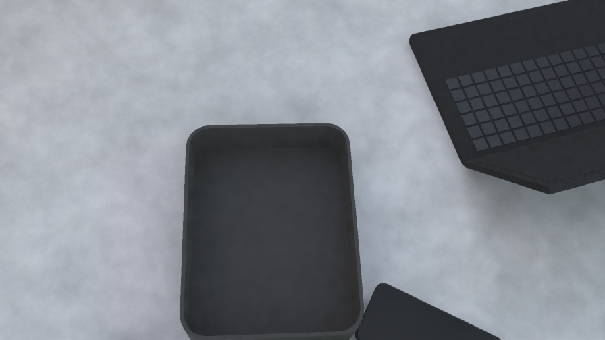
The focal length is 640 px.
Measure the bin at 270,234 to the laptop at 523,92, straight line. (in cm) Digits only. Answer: 38.9
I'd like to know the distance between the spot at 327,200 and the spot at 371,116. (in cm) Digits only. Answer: 13.6
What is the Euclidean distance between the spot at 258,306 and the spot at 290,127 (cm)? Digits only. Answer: 21.2
